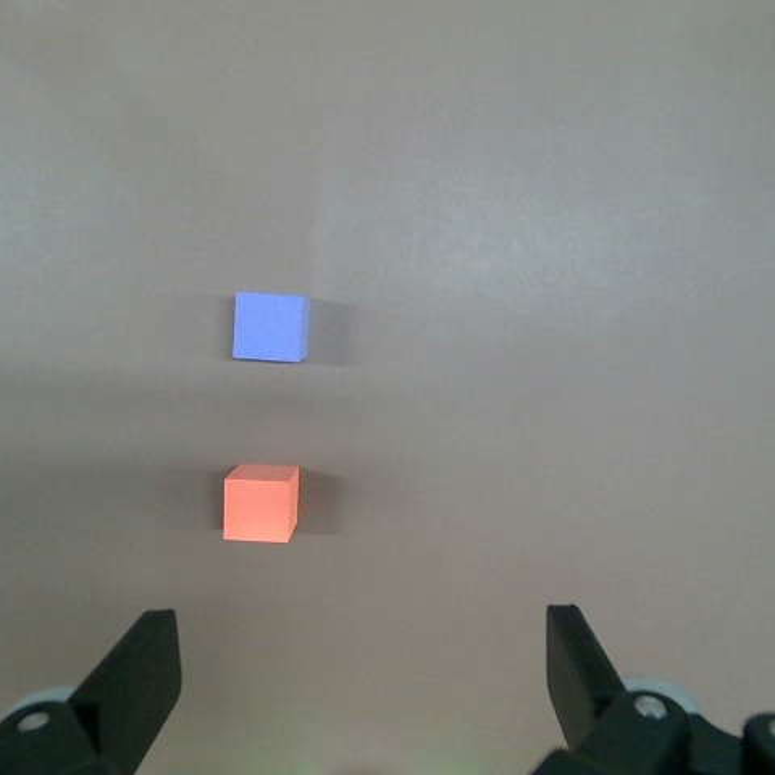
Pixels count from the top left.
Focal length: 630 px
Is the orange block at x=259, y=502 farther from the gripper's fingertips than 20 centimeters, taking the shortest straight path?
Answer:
yep
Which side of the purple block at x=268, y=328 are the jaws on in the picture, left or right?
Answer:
right
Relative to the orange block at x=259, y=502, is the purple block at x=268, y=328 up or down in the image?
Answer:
up
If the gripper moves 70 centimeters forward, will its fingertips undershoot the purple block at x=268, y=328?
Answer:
nope
